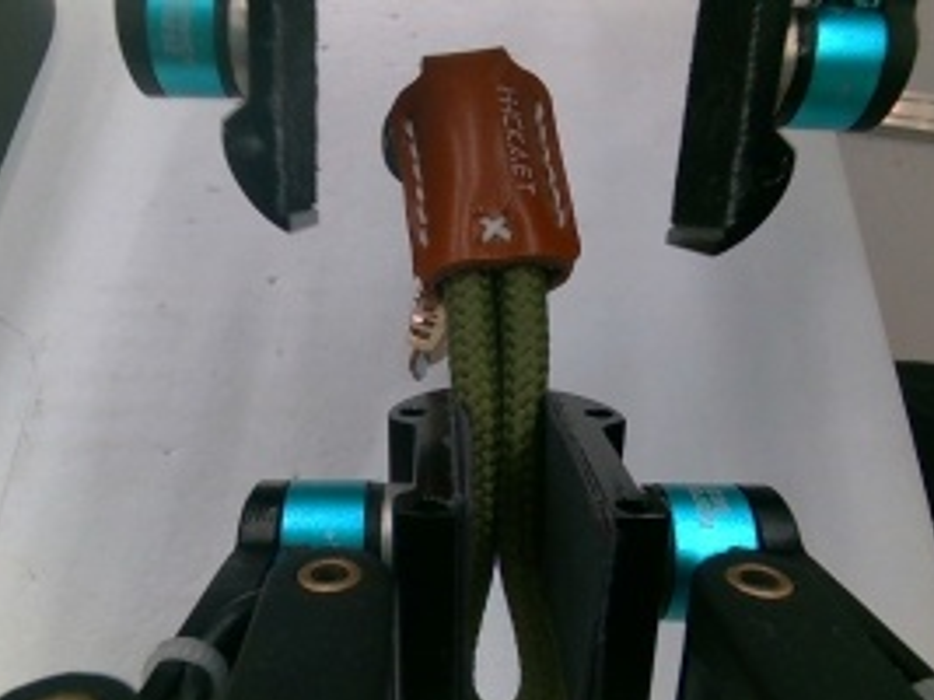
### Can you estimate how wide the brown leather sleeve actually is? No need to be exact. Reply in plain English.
19 mm, roughly.

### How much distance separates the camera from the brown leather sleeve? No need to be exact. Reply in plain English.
91 mm or so.

